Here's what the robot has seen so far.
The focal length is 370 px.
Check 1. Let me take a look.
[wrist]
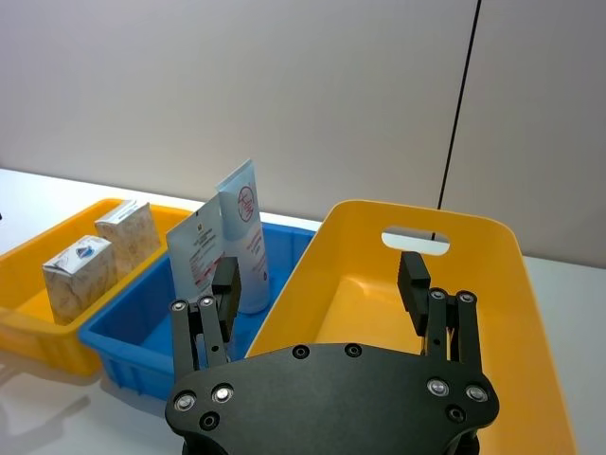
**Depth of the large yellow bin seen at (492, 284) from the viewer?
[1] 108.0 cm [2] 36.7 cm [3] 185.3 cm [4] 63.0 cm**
2

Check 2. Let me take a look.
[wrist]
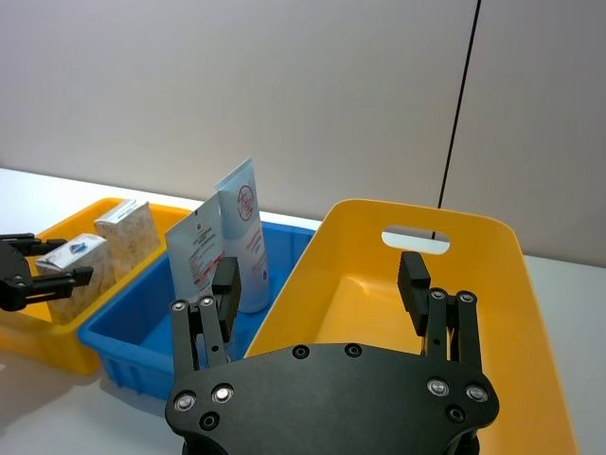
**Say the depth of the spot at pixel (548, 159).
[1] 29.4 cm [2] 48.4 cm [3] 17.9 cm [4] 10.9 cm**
2

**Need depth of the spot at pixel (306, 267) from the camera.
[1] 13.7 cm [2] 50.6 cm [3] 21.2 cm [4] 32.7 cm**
4

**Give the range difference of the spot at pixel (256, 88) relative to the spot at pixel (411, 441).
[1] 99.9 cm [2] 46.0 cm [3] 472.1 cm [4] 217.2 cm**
2

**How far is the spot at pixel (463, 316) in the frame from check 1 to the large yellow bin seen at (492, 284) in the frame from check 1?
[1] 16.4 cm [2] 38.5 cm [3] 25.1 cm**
3

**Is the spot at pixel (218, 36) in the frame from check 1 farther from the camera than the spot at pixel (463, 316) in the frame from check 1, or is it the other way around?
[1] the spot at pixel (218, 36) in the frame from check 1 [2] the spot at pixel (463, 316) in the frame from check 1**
1

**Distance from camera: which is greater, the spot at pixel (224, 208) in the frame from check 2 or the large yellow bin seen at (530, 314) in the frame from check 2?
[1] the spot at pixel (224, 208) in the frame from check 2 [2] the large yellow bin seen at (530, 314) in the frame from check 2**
1

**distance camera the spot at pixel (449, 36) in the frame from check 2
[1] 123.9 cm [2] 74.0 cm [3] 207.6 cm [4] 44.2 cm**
4

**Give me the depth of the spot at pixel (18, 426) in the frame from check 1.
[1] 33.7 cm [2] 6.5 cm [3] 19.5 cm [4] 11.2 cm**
1

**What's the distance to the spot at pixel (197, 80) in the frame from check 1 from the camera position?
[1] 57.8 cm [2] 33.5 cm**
1

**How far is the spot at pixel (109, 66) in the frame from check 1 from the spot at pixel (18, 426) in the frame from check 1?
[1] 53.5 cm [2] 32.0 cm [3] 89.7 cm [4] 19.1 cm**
1

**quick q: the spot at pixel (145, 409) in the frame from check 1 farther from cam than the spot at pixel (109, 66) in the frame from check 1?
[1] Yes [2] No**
2

